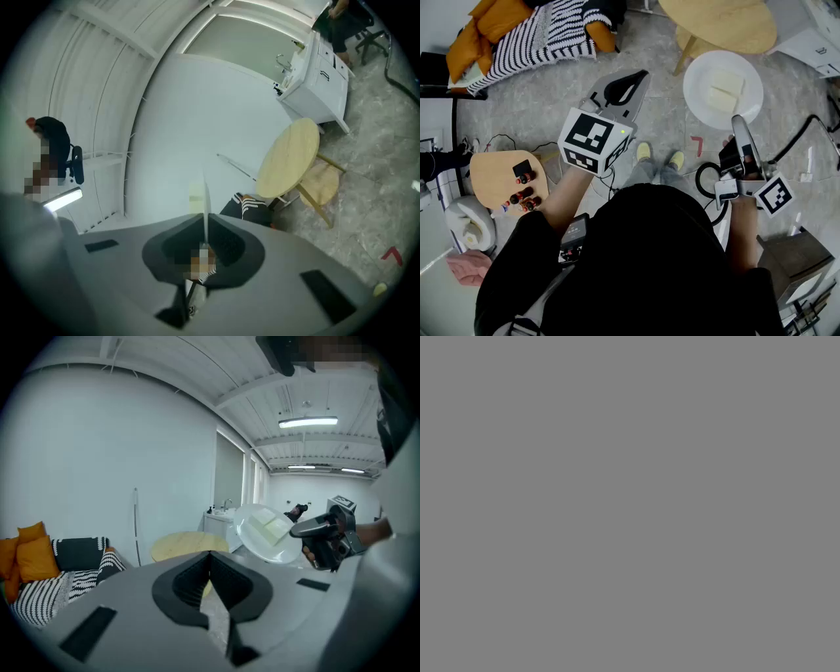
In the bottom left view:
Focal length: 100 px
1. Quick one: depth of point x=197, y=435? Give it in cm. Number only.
123.9
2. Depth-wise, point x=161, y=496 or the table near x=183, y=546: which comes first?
table near x=183, y=546
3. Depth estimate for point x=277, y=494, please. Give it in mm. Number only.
3691
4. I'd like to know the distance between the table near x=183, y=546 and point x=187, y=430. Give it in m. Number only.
1.355
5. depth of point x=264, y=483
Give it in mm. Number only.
3509
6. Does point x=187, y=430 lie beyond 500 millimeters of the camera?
Yes.
